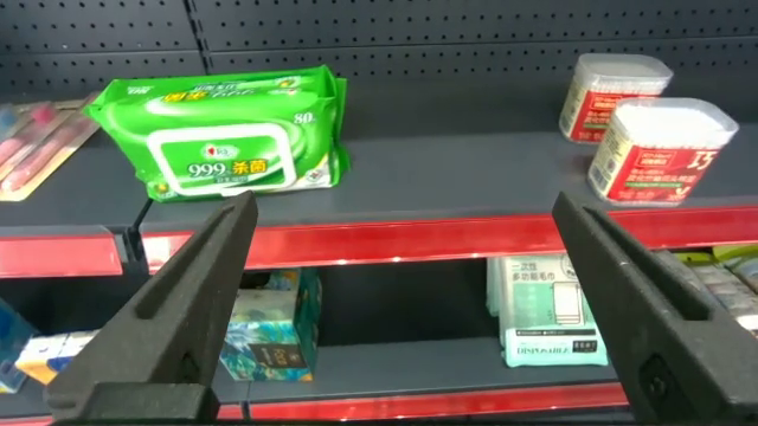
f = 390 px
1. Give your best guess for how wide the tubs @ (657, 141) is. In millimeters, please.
91
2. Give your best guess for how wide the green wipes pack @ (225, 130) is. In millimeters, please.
109
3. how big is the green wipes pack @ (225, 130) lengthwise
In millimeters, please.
190
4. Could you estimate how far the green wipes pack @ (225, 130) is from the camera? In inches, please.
12.5
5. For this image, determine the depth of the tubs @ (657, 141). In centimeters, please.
31.4
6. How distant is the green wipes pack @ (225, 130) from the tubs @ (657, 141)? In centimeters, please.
35.3
